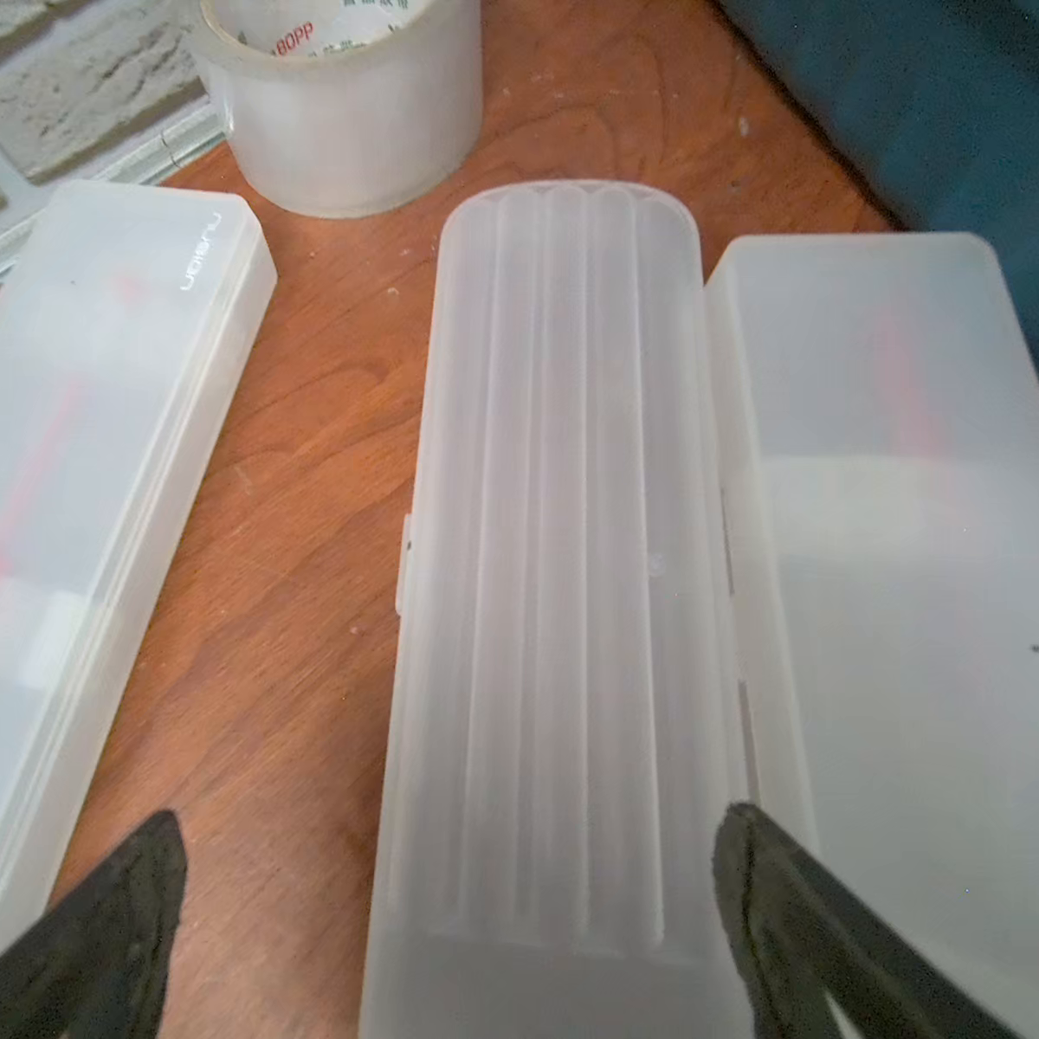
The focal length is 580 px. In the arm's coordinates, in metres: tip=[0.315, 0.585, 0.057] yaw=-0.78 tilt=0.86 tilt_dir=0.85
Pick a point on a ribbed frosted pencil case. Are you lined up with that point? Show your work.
Ribbed frosted pencil case: at (563, 556)
Where the gripper would land, going straight down: (467, 827)
Error right in the image ≈ 0.023 m
Error up in the image ≈ 0.056 m
Image right, in the arm's axes = (cos(yaw), sin(yaw)) = (cos(-0.78), sin(-0.78)) = (0.711, -0.703)
Image up, in the arm's axes = (-sin(yaw), cos(yaw)) = (0.703, 0.711)
Move = error right × image right + error up × image up = 0.023 × (0.711, -0.703) + 0.056 × (0.703, 0.711) = (0.056, 0.024) m
Goal = tip + move = (0.315, 0.585) + (0.056, 0.024) = (0.371, 0.609) m
Distance to move = √(0.056² + 0.024²) = 0.061 m
Lined up (within 0.02 m)? 0.061 ≥ 0.02, so no
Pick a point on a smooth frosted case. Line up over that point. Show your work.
Smooth frosted case: at (930, 587)
Where the gripper would land, going straight down: (467, 827)
Error right in the image ≈ 0.106 m
Error up in the image ≈ 0.048 m
Image right, in the arm's axes = (cos(yaw), sin(yaw)) = (cos(-0.78), sin(-0.78)) = (0.711, -0.703)
Image up, in the arm's axes = (-sin(yaw), cos(yaw)) = (0.703, 0.711)
Move = error right × image right + error up × image up = 0.106 × (0.711, -0.703) + 0.048 × (0.703, 0.711) = (0.109, -0.040) m
Goal = tip + move = (0.315, 0.585) + (0.109, -0.040) = (0.424, 0.545) m
Distance to move = √(0.109² + (-0.040)²) = 0.116 m
Lined up before moving (within 0.02 m)? 0.116 ≥ 0.02, so no
